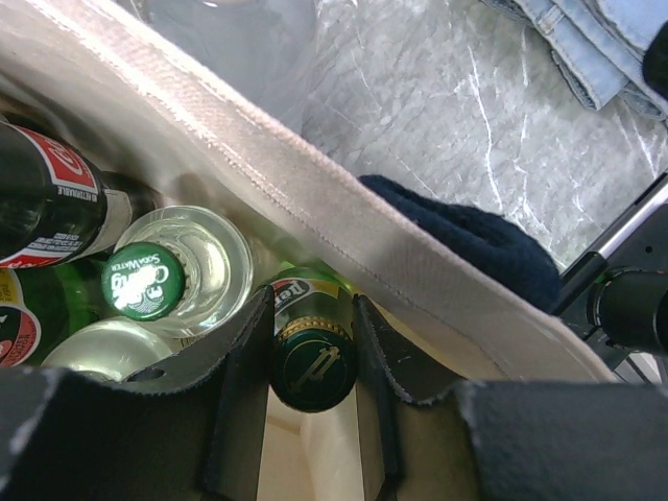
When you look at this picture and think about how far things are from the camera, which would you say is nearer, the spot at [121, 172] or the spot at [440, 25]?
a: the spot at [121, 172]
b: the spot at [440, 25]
a
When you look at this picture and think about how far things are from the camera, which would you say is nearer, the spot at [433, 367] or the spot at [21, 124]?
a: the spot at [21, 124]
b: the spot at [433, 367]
b
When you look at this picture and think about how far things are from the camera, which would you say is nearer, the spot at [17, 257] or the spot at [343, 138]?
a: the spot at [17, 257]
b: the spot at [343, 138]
a
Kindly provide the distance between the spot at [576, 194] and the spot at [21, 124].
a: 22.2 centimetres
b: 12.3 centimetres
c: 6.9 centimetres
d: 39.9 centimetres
d
